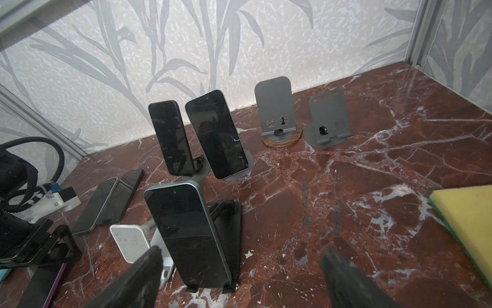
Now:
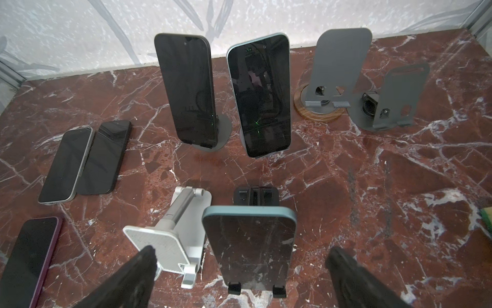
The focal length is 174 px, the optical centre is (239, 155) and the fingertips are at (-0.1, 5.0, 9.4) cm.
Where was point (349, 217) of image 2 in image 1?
[302, 221]
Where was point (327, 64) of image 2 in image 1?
[267, 104]
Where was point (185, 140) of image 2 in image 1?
[173, 173]
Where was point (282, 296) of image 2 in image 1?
[228, 292]
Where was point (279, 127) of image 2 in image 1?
[234, 151]
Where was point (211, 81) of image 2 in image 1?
[184, 129]
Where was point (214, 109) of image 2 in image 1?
[189, 148]
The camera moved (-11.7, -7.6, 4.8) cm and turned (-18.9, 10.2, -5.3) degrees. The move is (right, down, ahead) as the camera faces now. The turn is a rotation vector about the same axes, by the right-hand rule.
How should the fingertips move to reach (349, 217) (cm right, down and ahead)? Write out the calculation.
Same point in image 1: (302, 221)
Lens distortion: small
Without the rotation = (302, 221) rotated by (18.9, -10.2, 5.3) degrees = (263, 163)
Shift in x = 263 - 349 = -86 px
Pixels from centre = 263 - 239 = 24 px
Depth = (focal length * move right - pixels from centre * move ahead) / shift = (174 * (-11.7) - 24 * 4.8) / (-86) = (-2035.8 - 115.2) / (-86) = -2151 / (-86) = 25.0 cm
Right of the camera ≈ 15.9 cm
Down from the camera ≈ 8.5 cm
Offset = (right, down, depth) - fingertips = (15.9, 8.5, 25.0) - (-0.1, 5.0, 9.4) = (16.0, 3.5, 15.6) cm
Between the fingers? no
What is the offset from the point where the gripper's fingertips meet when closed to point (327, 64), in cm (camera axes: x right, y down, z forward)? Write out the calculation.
Same point in image 1: (267, 104)
Lens distortion: small
Without the rotation = (267, 104) rotated by (18.9, -10.2, 5.3) degrees = (246, 36)
Shift in x = 246 - 327 = -81 px
Pixels from centre = 246 - 239 = 7 px
Depth = (focal length * move right - pixels from centre * move ahead) / shift = (174 * (-11.7) - 7 * 4.8) / (-81) = (-2035.8 - 33.6) / (-81) = -2069.4 / (-81) = 25.5 cm
Right of the camera ≈ 12.9 cm
Down from the camera ≈ -12.6 cm
Offset = (right, down, depth) - fingertips = (12.9, -12.6, 25.5) - (-0.1, 5.0, 9.4) = (13.0, -17.6, 16.1) cm
Between the fingers? no
